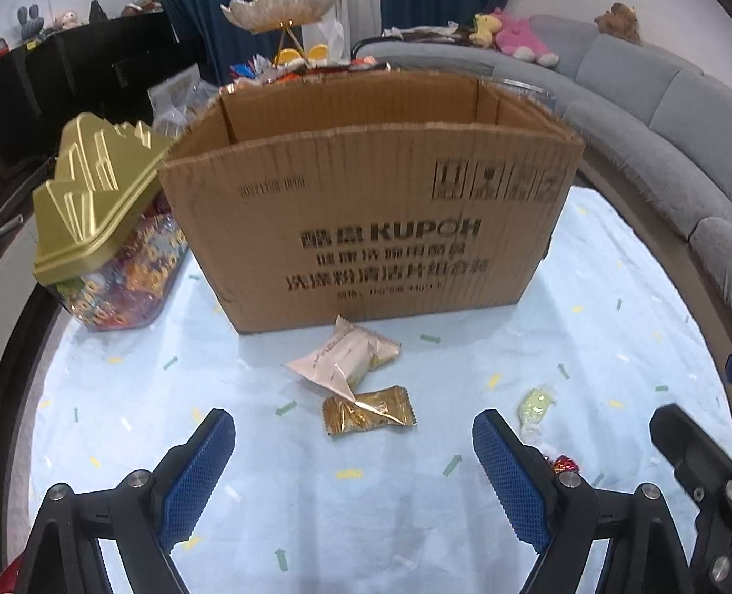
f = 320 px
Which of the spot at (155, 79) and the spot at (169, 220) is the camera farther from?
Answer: spot at (155, 79)
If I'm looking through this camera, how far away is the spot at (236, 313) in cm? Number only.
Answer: 21.8
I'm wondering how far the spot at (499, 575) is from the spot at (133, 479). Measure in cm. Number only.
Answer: 19.3
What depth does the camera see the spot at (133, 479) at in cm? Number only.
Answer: 5.9
